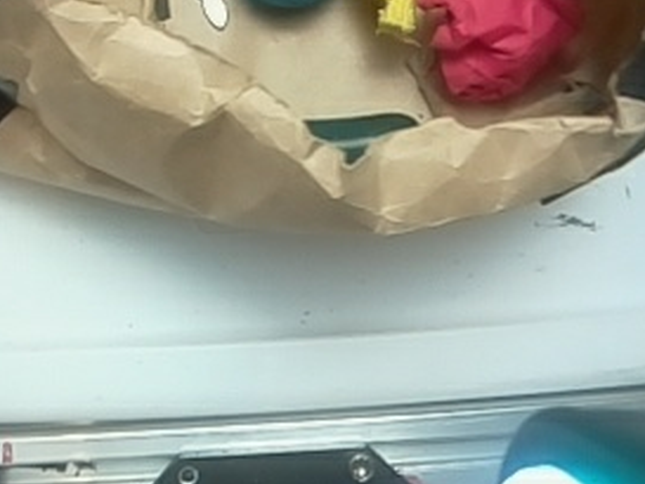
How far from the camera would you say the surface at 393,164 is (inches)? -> 7.7 inches.
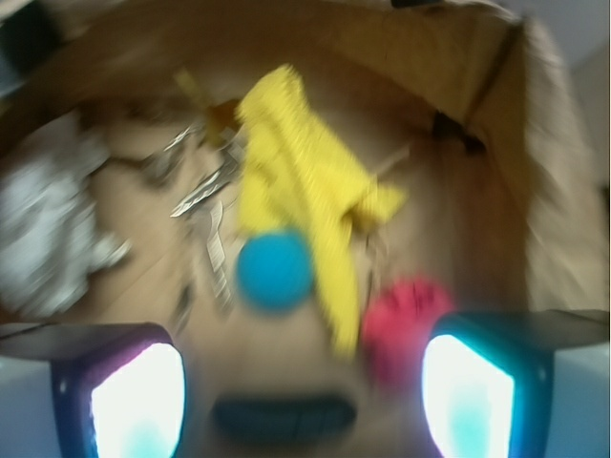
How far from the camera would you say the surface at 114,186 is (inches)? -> 7.0 inches.
